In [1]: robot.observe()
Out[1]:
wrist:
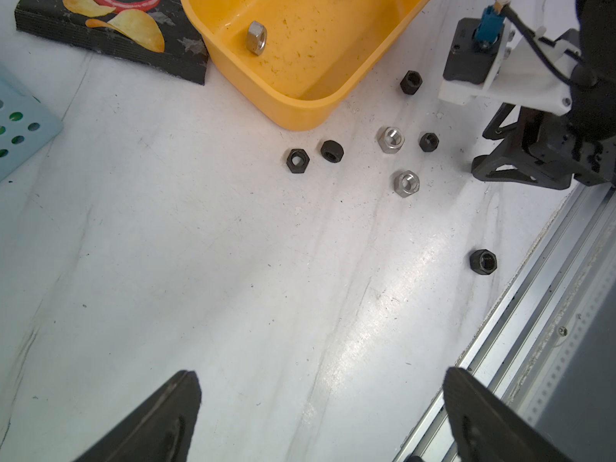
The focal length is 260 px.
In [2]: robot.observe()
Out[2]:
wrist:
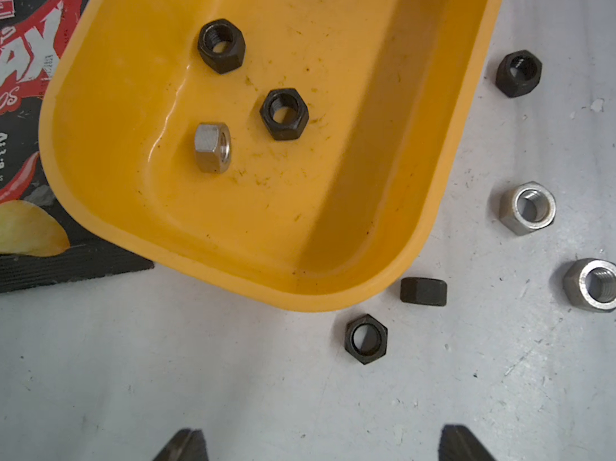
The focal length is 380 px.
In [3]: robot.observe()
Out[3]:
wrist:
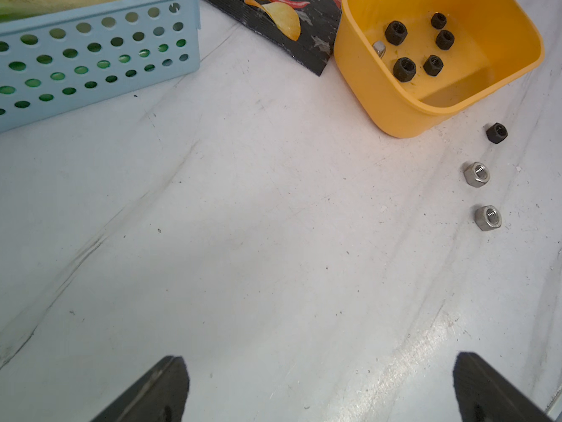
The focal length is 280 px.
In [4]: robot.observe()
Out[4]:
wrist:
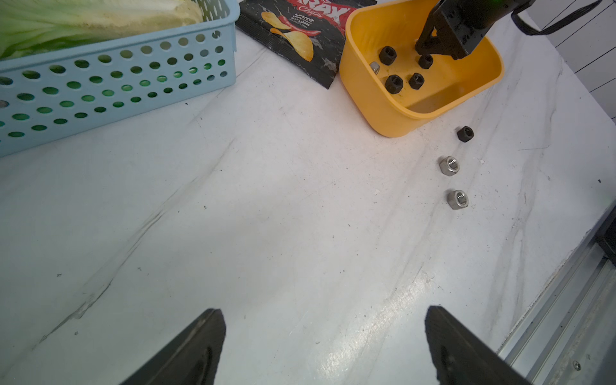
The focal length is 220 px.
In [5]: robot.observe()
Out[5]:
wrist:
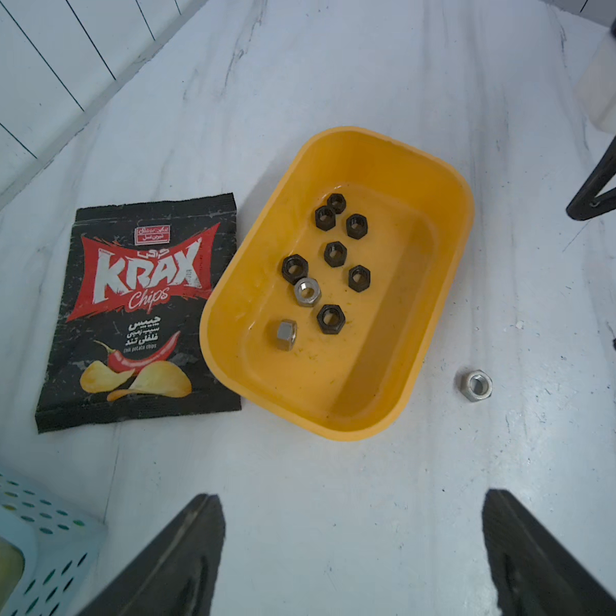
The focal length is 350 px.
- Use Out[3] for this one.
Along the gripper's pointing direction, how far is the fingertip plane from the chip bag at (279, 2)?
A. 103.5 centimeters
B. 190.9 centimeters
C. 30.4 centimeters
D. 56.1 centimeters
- C.
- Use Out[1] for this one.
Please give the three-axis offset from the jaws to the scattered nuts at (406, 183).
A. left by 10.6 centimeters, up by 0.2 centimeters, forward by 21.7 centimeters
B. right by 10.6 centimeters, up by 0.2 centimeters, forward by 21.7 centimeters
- B.
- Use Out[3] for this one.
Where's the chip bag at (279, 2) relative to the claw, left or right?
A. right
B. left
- B.
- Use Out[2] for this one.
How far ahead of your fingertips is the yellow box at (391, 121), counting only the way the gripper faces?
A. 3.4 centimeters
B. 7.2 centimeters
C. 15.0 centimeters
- C.
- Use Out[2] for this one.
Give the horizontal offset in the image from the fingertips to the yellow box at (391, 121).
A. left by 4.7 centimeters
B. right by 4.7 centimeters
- B.
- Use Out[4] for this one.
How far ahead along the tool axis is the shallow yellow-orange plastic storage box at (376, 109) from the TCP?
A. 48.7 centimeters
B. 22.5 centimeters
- B.
